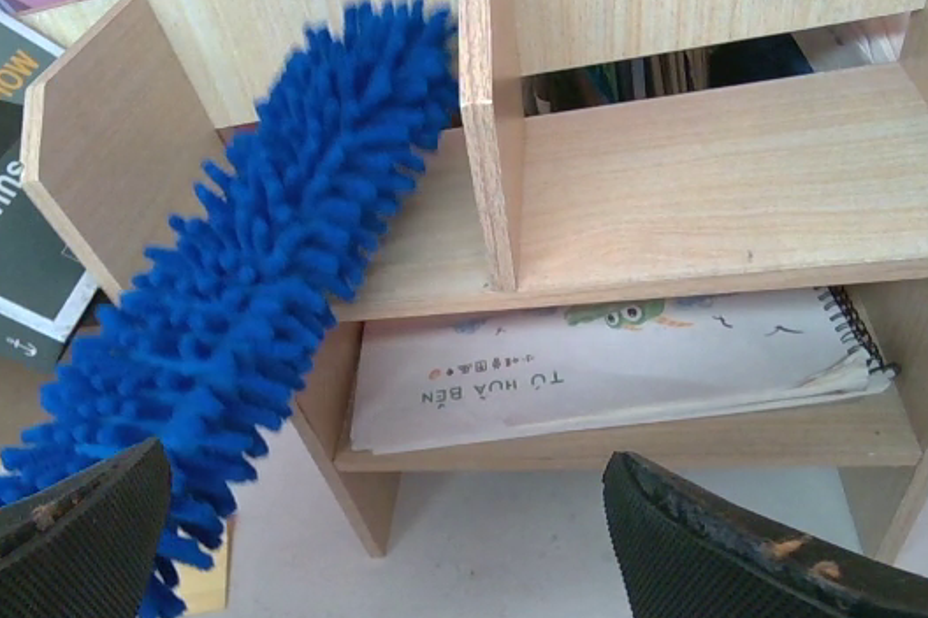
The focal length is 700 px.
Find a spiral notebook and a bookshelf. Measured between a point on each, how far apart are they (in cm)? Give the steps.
Spiral notebook: at (449, 381), depth ≈ 42.6 cm
Bookshelf: at (814, 179), depth ≈ 29.6 cm
Difference in the image plane ≈ 17.1 cm
Depth difference = 42.6 - 29.6 = 13.0 cm
Total distance = √(difference in the image plane² + depth difference²) = √(17.1² + 13.0²) = 21.5 cm
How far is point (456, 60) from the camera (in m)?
0.32
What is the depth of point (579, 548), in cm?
48.1
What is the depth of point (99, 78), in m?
0.33
